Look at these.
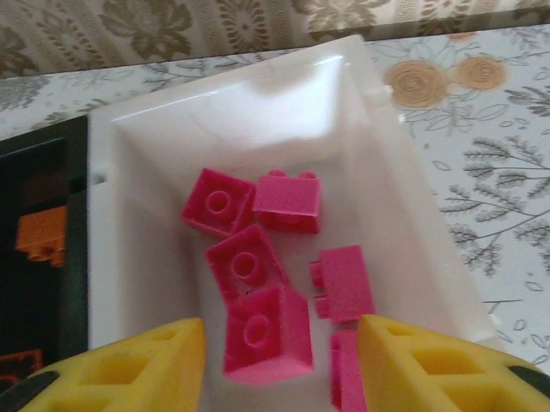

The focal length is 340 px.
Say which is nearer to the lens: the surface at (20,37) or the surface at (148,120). surface at (148,120)
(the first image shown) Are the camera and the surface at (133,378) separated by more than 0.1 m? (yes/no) No
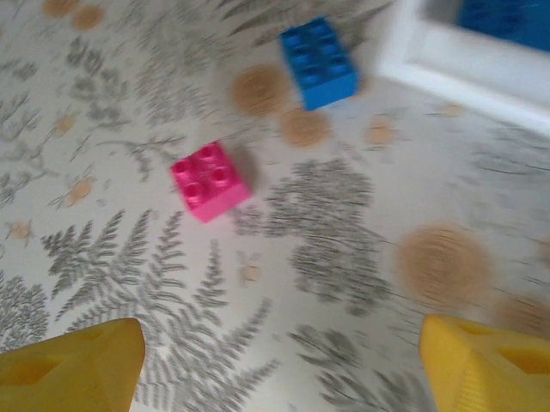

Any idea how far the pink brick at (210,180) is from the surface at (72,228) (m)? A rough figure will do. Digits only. 0.10
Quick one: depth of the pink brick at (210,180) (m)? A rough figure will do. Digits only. 0.17
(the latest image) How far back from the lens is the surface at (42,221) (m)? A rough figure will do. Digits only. 0.21
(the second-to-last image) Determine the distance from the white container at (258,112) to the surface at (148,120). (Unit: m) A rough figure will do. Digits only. 0.05
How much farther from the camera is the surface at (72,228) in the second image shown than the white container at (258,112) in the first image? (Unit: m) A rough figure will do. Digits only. 0.05
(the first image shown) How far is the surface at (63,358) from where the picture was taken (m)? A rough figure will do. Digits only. 0.11
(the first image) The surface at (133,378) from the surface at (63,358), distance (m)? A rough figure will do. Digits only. 0.05
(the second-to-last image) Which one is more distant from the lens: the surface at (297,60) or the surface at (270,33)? surface at (270,33)
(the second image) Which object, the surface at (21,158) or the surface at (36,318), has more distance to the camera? surface at (21,158)
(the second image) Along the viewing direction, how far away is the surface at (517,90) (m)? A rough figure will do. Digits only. 0.14
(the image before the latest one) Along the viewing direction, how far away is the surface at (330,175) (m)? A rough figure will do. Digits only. 0.20
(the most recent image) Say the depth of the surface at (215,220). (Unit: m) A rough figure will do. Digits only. 0.19
